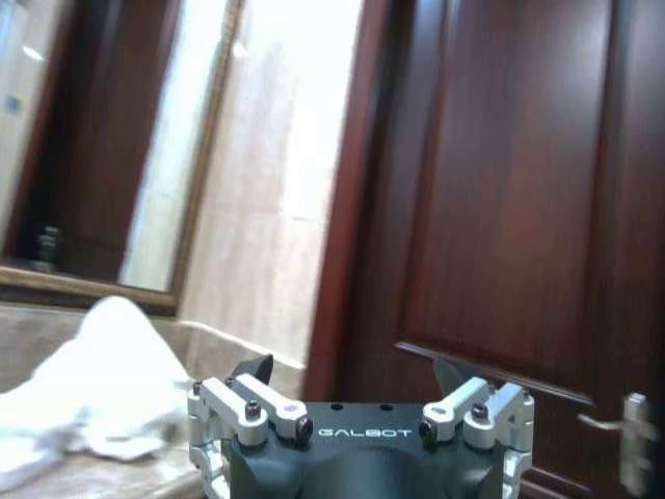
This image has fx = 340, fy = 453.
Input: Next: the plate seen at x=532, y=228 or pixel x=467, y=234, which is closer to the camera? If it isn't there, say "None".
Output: None
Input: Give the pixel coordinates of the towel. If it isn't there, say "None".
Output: x=94, y=390
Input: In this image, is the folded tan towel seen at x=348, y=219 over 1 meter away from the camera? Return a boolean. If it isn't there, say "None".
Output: None
